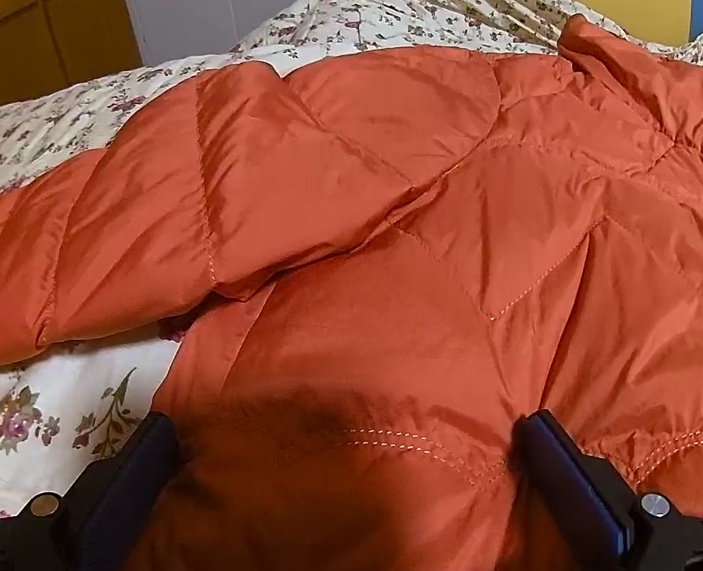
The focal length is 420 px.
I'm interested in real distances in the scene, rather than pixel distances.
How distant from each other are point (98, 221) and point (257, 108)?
82mm

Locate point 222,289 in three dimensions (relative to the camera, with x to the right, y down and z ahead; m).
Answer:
(-0.040, 0.001, 0.128)

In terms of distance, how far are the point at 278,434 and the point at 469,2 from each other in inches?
36.95

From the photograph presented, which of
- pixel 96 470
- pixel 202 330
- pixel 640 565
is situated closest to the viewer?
pixel 640 565

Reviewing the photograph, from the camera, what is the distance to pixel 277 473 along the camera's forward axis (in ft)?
0.303

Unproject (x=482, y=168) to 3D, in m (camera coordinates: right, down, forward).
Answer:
(0.051, -0.046, 0.155)

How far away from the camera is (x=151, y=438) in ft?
0.301

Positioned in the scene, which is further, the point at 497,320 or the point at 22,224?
the point at 22,224

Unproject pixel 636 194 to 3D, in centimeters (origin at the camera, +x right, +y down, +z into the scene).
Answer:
(11.8, -3.9, 14.4)

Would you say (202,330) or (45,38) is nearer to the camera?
(202,330)

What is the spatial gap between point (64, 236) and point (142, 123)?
7.2 cm

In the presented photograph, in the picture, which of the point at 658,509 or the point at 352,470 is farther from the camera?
the point at 352,470

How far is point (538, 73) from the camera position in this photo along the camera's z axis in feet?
0.748

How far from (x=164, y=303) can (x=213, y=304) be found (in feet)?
0.056

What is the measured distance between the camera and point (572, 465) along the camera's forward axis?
0.257 ft

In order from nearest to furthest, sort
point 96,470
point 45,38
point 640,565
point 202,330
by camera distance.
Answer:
point 640,565 < point 96,470 < point 202,330 < point 45,38

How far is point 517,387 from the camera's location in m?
0.105

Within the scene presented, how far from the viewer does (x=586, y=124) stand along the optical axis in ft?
0.613

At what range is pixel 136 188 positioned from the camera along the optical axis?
0.481 ft

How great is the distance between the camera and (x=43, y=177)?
7.57 inches

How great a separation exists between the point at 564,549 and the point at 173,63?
1.530ft

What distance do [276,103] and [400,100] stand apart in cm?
6.3

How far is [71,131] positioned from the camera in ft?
0.976
